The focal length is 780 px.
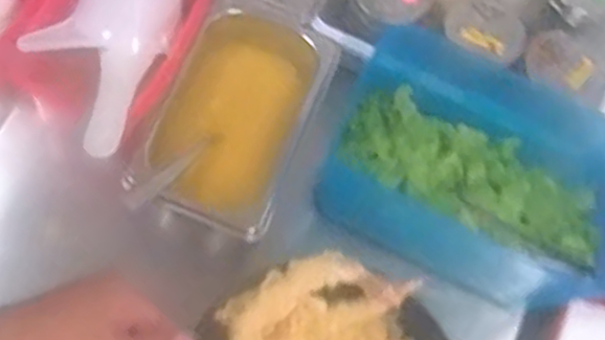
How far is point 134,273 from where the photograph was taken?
64.4cm

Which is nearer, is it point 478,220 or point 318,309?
point 318,309

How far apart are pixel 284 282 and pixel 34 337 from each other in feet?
0.577

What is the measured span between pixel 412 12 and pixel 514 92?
100 millimetres

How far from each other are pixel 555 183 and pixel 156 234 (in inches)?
12.49

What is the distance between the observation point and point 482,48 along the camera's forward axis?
0.607m

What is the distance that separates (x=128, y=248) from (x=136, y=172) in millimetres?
125

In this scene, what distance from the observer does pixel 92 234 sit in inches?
25.12

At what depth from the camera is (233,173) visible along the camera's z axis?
60.5 cm

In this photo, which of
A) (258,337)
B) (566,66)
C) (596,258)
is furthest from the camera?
(566,66)

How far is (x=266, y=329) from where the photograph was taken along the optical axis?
50.0 cm

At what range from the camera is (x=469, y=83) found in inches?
24.31

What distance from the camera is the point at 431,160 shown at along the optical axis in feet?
1.922

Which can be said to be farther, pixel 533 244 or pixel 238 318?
pixel 533 244

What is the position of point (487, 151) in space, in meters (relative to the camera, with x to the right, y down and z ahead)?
(0.140, -0.013, 0.618)

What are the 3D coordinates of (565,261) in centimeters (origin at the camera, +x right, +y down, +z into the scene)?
(18.3, 6.5, 56.6)

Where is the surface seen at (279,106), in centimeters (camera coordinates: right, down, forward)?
(-1.9, -5.0, 62.5)

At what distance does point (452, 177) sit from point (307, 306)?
0.155 meters

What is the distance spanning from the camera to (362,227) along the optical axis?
593 mm

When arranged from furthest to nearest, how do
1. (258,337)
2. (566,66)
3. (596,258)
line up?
1. (566,66)
2. (596,258)
3. (258,337)

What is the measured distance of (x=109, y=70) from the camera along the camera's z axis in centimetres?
57.3

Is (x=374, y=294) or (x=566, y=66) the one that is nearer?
(x=374, y=294)

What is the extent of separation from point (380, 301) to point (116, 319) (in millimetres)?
190
